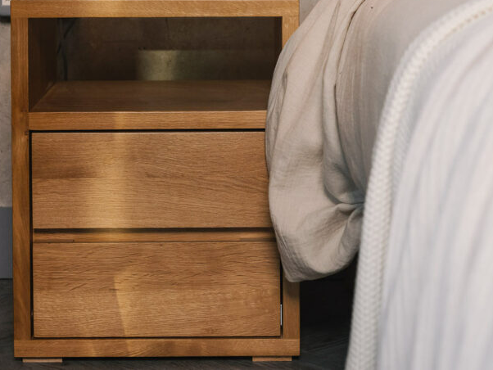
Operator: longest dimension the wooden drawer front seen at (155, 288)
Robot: 0.39m
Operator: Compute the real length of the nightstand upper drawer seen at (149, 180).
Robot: 0.36m
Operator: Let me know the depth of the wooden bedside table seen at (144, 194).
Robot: 2.07m
